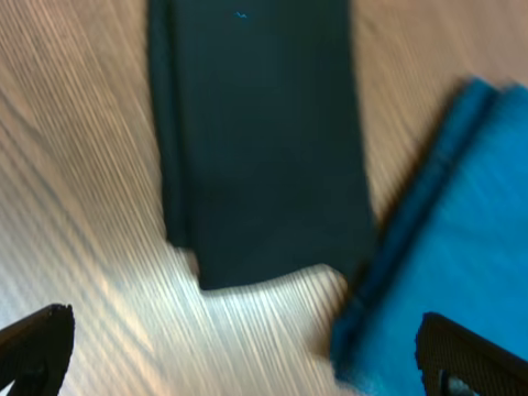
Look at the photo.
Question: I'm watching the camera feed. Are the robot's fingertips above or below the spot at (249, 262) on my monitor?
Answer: below

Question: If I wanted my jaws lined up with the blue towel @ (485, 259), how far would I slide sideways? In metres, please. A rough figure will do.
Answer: right 0.19 m

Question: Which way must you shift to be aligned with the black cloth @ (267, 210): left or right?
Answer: right

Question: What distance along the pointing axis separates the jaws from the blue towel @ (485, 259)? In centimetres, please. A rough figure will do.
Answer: 16 cm

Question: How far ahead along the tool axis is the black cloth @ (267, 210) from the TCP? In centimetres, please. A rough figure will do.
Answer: 14 cm

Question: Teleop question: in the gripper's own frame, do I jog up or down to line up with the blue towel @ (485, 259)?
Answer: down

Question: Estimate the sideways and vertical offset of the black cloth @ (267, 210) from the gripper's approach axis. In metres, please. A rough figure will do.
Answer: right 0.02 m and down 0.04 m

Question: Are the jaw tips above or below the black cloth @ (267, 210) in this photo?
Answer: below

